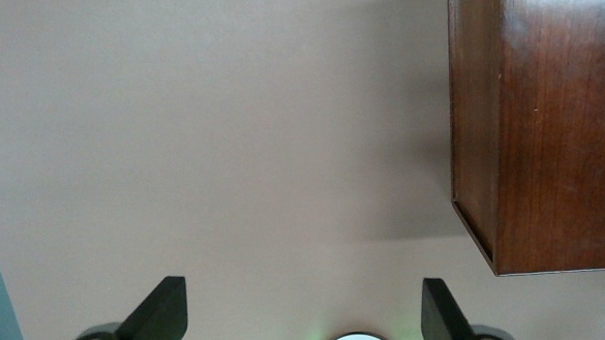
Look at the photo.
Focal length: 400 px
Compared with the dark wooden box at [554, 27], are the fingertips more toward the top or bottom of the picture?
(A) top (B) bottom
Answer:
B
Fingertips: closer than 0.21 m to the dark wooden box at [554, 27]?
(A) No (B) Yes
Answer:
A
